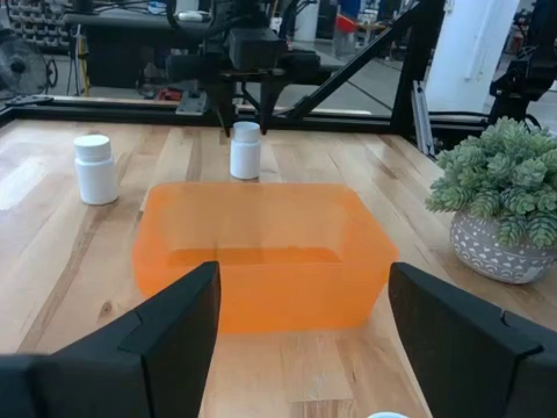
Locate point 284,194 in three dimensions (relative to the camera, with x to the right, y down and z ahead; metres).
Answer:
(0.006, -0.014, 0.358)

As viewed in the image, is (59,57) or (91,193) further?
(59,57)

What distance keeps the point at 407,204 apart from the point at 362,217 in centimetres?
20.4

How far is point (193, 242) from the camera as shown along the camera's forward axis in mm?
360

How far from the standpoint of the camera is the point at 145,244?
0.919 feet

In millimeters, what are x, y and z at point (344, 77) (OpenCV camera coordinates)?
(124, -251, 719)

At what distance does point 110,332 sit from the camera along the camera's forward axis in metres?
0.064

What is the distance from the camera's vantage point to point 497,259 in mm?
344

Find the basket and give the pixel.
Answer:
(259, 261)

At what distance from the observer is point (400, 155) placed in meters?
0.664

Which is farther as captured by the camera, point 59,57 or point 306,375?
point 59,57

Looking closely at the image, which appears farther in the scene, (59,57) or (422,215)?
(59,57)

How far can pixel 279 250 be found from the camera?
0.375 m

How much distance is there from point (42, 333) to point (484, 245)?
376 mm

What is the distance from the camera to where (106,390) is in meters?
0.046

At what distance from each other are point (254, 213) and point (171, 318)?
0.290 m

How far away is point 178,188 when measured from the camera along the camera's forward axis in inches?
13.17

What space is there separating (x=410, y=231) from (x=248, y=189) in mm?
210
